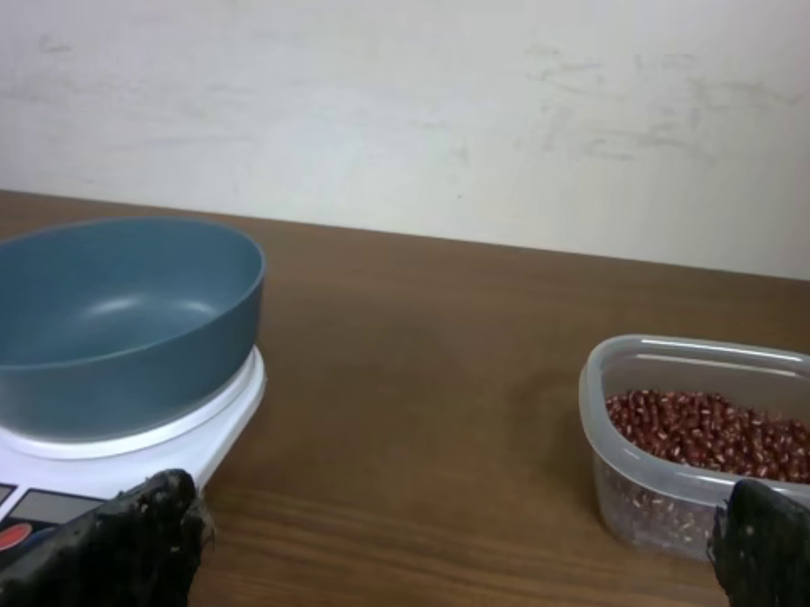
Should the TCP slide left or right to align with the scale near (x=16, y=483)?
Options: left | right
left
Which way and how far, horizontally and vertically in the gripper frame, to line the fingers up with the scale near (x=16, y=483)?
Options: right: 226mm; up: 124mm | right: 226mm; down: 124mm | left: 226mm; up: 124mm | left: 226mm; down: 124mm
left: 226mm; down: 124mm
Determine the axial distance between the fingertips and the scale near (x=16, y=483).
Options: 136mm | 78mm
136mm
